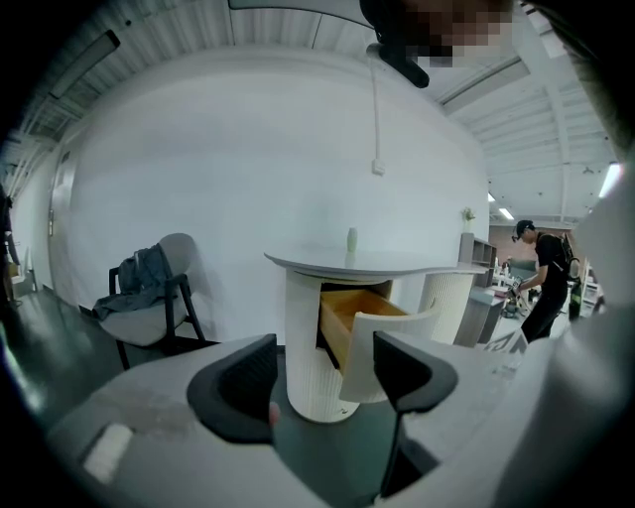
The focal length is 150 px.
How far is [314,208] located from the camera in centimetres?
84.0

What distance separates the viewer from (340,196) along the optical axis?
34.06 inches

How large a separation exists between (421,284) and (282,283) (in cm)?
109.0

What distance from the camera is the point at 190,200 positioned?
67.4 centimetres

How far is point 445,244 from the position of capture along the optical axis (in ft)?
3.752

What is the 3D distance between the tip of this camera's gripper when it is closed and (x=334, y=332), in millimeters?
257

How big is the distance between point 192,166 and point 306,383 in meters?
1.252

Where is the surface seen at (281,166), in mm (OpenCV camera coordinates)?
(-227, -531, 763)

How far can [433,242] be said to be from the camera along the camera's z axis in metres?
1.095

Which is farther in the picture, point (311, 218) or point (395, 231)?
point (395, 231)

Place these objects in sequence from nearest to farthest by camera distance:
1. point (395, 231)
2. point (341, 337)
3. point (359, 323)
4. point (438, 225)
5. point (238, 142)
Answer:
point (359, 323), point (341, 337), point (238, 142), point (395, 231), point (438, 225)

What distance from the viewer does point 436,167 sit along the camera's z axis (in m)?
1.015

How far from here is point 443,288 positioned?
0.671 metres

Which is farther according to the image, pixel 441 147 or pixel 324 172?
pixel 441 147

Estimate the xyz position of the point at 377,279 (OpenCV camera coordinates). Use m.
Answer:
(0.117, 0.043, 0.296)

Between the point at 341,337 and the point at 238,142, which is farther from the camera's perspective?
the point at 238,142

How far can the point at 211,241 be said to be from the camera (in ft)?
2.419

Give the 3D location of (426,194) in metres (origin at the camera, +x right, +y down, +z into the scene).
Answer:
(0.854, -0.518, 1.016)

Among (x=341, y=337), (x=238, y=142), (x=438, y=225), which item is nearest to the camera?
(x=341, y=337)

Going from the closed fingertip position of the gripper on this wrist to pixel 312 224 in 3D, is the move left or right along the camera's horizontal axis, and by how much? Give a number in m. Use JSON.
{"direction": "left", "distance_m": 0.059}

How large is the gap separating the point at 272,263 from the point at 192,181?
0.693 metres

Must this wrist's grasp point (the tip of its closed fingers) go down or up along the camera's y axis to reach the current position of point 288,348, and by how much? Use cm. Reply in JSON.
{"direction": "down", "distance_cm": 30.5}

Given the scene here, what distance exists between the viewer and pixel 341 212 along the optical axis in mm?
880

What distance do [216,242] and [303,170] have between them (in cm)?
64.7

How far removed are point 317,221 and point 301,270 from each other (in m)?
0.594

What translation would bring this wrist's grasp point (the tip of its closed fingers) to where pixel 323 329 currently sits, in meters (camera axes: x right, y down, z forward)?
(0.000, 0.145, 0.282)

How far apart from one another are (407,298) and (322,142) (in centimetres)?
128.1
